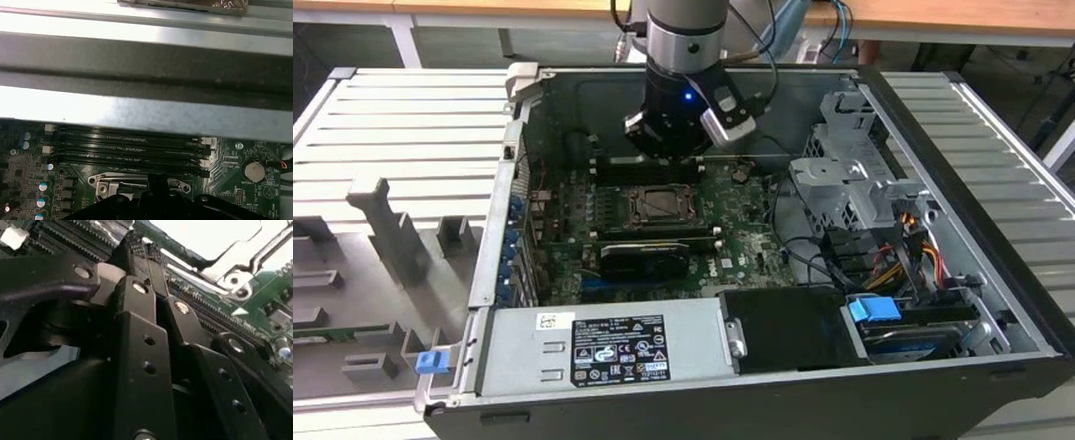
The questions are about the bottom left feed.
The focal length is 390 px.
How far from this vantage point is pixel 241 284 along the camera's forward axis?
0.18 metres

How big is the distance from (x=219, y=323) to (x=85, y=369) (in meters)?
0.13

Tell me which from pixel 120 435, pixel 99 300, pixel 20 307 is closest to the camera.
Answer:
pixel 120 435

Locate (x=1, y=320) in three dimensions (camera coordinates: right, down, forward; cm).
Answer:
(-3.3, -0.2, 8.6)

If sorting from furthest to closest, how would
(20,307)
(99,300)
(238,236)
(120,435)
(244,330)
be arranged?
(244,330) → (238,236) → (99,300) → (20,307) → (120,435)

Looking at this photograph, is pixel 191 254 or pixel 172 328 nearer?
pixel 172 328

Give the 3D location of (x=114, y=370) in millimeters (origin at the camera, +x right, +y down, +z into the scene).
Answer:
(-7, 8, 82)

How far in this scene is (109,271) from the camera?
127mm

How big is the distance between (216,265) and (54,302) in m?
0.09

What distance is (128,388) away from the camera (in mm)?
75

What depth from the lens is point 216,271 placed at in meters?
0.18

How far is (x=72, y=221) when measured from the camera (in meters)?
0.16

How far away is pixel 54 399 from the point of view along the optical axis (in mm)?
73

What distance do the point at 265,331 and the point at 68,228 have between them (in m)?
0.12

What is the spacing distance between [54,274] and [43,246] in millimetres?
77

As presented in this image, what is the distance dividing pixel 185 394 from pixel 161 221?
87mm

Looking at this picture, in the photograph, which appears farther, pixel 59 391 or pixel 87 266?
pixel 87 266

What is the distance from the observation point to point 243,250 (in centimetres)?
16.9

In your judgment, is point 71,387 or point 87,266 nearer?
point 71,387

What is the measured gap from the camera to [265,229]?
0.16 meters

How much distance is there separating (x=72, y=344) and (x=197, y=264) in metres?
0.09

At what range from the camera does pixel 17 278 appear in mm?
90

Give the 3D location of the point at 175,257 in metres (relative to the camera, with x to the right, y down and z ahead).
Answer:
(0.013, -0.033, 0.174)
